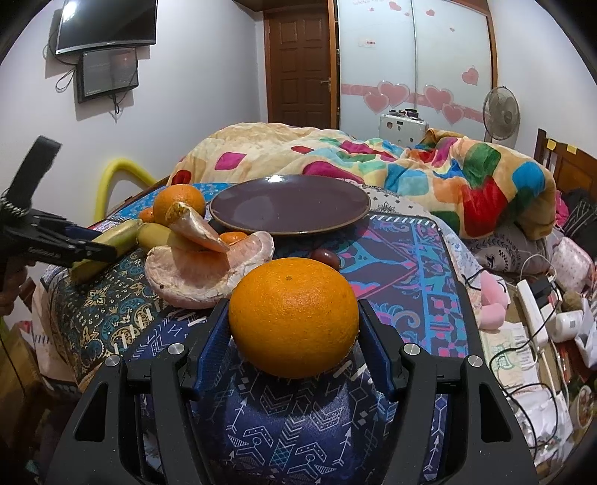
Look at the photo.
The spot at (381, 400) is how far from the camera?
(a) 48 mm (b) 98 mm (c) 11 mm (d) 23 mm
b
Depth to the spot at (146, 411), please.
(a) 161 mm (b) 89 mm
b
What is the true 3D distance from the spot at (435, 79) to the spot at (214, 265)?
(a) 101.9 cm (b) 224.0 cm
b
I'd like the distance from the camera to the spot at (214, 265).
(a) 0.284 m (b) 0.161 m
b
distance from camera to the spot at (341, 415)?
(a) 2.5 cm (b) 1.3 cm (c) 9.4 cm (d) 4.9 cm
c
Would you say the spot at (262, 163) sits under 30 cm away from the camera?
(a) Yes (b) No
b
